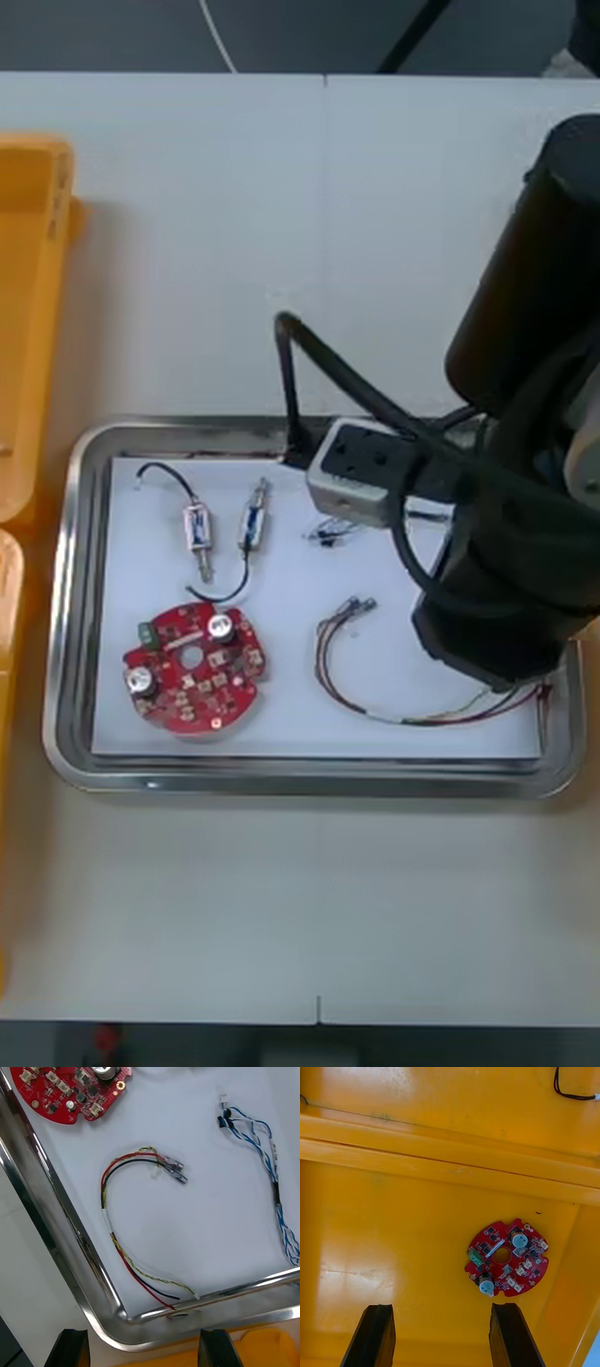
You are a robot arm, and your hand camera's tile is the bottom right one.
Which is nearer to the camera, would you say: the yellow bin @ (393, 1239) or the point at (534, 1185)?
the point at (534, 1185)
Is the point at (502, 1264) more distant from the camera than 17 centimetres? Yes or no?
yes
